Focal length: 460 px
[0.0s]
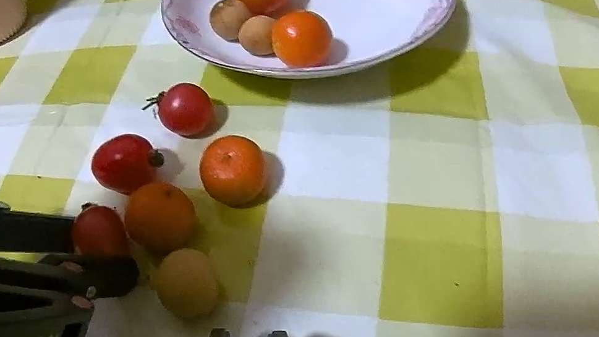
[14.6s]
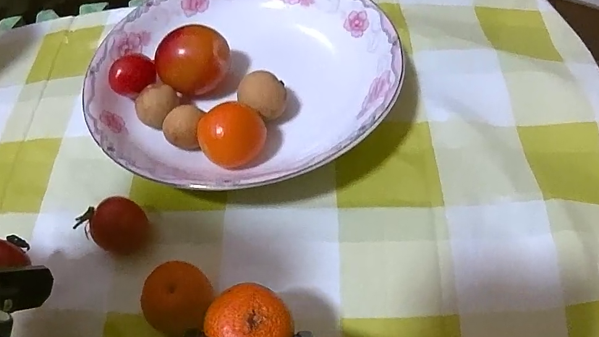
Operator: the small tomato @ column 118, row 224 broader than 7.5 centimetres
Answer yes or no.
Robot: no
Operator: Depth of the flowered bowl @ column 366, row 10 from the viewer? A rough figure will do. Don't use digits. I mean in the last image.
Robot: twenty-five centimetres
